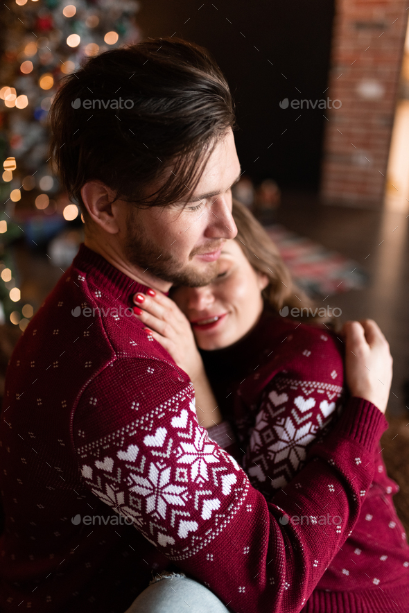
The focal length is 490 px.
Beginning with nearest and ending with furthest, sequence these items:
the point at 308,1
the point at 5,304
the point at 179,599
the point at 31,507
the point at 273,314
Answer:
the point at 179,599
the point at 31,507
the point at 273,314
the point at 5,304
the point at 308,1

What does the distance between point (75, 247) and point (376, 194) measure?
290 centimetres

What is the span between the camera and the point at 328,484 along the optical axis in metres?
0.85

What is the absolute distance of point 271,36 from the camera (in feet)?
14.5

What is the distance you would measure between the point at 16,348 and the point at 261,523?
0.57m

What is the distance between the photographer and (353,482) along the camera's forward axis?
86 cm

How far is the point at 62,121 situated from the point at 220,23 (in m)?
3.76

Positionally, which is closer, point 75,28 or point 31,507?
point 31,507

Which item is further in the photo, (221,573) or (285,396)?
(285,396)

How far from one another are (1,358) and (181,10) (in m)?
1.96

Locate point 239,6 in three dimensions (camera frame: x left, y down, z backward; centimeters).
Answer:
(-30, -256, -421)

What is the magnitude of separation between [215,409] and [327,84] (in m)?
4.26

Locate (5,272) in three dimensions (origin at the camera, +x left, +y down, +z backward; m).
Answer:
(0.91, -0.16, -2.25)

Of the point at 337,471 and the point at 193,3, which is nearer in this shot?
the point at 337,471

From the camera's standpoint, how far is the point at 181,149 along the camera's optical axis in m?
0.86

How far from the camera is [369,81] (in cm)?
436

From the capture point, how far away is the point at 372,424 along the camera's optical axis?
938 mm

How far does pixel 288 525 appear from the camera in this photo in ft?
2.64

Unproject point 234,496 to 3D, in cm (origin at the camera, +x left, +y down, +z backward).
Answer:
(-5, 30, -77)

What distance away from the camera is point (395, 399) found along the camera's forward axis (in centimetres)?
214

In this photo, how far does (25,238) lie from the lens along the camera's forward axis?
377cm

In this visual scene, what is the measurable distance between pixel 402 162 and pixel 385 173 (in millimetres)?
919

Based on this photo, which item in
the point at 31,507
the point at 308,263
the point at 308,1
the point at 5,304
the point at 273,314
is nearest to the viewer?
the point at 31,507
